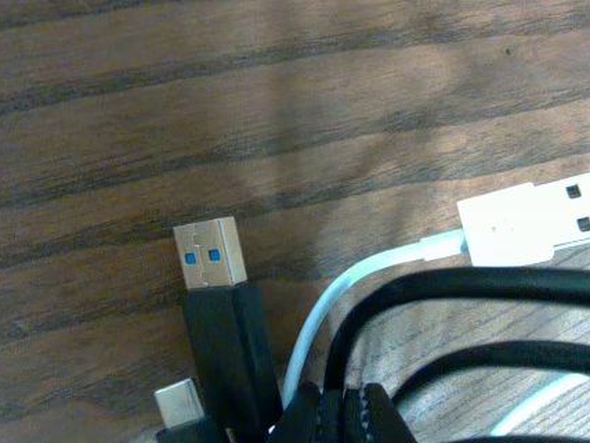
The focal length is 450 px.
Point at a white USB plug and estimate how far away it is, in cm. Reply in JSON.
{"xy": [527, 220], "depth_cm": 9.4}
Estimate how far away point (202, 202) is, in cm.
8.7
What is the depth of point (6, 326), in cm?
7.8
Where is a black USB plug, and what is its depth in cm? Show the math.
Location: (223, 312)
Edge pixels: (192, 346), (266, 332)
Apparent span = sqrt((266 - 192)**2 + (346 - 332)**2) = 75 px
Real span ~ 1.4 cm
Depth = focal length * real span / apparent span = 450 * 1.4 / 75 = 8.4 cm
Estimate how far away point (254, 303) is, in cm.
8.5
